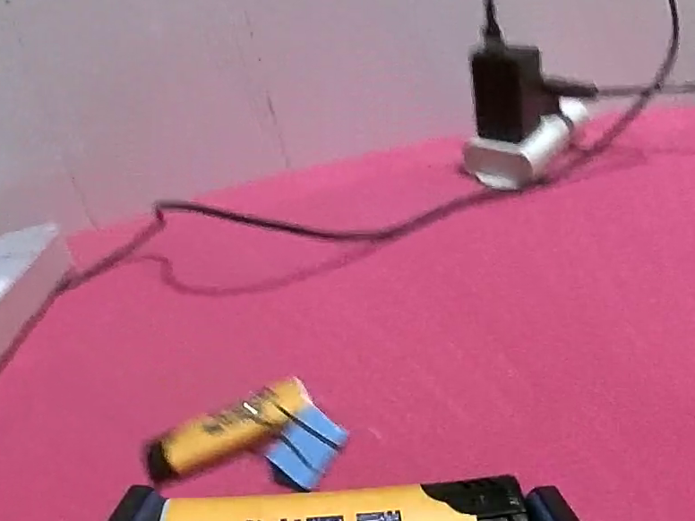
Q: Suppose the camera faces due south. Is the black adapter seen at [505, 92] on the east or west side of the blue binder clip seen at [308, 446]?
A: West.
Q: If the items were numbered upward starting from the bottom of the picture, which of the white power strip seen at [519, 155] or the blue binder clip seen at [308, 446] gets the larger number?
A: The white power strip.
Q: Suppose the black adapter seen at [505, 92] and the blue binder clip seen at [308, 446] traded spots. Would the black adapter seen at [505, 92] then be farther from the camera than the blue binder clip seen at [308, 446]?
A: No.
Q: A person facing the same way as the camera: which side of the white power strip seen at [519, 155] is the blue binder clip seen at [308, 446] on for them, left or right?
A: Left.
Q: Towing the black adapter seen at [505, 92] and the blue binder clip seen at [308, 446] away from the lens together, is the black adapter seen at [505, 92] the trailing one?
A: No.
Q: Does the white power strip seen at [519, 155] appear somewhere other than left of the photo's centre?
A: Yes.
